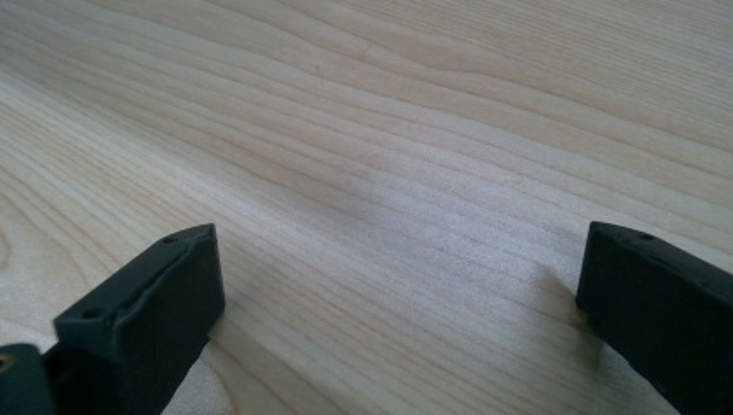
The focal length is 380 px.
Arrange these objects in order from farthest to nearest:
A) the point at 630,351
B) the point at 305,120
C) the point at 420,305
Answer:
the point at 305,120
the point at 420,305
the point at 630,351

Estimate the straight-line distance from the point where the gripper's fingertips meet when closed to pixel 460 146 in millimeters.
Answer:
32

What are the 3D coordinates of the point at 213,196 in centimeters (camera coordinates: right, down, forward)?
(-4.4, -0.3, 10.9)

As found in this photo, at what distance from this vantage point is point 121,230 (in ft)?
0.339

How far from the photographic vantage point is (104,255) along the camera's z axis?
0.100 m

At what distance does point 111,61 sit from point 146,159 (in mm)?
50

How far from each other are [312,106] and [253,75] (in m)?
0.026

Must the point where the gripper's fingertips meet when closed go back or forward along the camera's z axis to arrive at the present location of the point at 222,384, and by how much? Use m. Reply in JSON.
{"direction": "back", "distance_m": 0.026}

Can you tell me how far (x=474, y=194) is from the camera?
0.354ft

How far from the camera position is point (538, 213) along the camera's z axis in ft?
0.342

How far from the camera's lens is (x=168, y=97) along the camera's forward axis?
0.127 meters

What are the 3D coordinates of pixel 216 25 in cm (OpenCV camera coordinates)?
(-5.7, -7.0, 14.3)

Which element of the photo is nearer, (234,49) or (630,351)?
(630,351)

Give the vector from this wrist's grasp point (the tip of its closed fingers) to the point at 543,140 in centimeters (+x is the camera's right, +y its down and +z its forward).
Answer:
(4.6, -2.7, 0.2)

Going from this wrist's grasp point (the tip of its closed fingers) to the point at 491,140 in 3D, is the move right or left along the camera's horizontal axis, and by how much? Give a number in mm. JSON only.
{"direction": "right", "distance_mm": 30}

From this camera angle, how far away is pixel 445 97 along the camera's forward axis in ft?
0.406

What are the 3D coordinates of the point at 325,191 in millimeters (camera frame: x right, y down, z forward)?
(-12, -5, 109)

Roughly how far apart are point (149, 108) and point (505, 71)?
0.397ft

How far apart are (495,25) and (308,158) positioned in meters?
0.089

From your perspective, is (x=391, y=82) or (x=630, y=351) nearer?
(x=630, y=351)

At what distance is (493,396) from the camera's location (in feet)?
0.276

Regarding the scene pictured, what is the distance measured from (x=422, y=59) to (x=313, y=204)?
2.63 inches

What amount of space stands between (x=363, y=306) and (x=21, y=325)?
84 millimetres

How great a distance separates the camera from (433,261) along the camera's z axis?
9.9cm

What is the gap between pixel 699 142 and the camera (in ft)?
0.372

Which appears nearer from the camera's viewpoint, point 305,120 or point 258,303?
point 258,303

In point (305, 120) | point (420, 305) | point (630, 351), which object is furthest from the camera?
point (305, 120)
